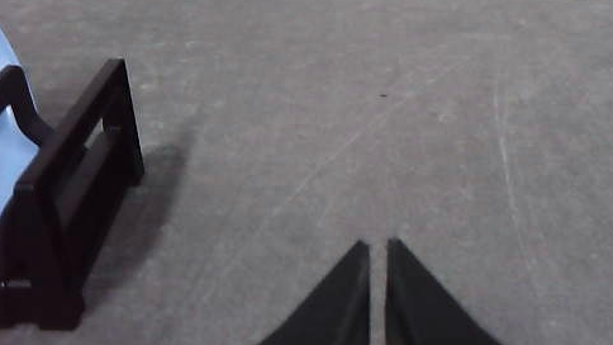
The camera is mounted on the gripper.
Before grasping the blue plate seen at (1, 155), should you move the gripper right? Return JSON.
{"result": false}
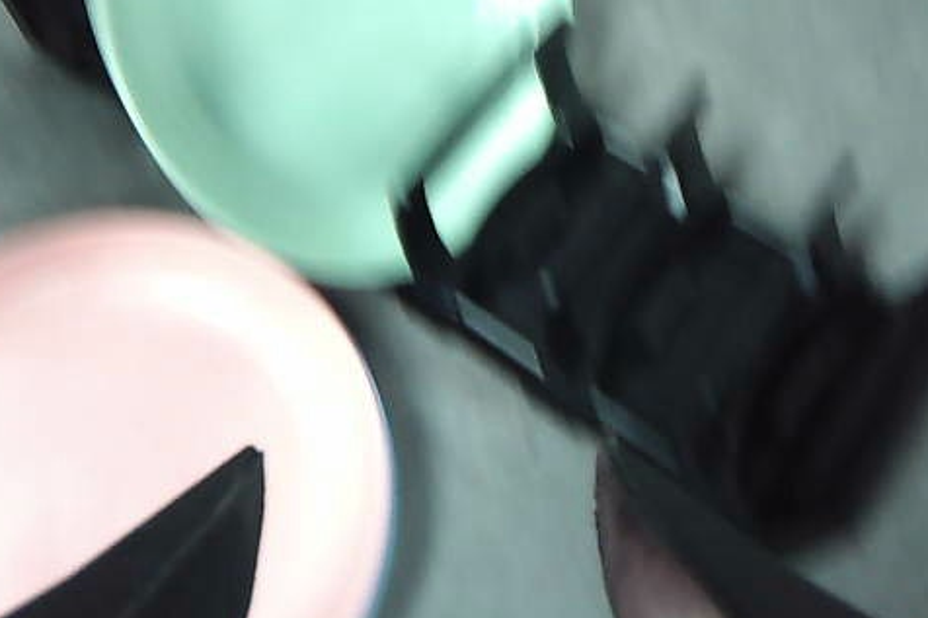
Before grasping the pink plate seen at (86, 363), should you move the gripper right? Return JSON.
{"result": false}
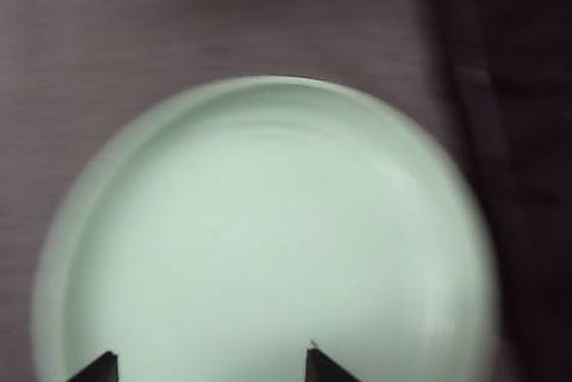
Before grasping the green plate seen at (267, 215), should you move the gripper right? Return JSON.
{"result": true}
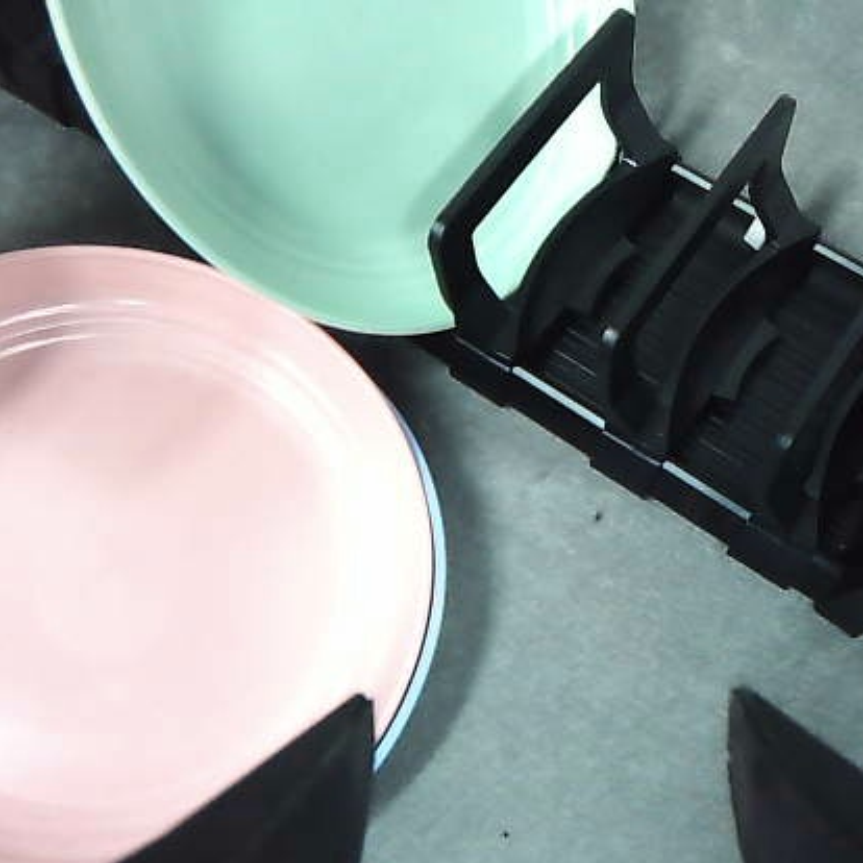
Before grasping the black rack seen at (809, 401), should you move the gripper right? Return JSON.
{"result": true}
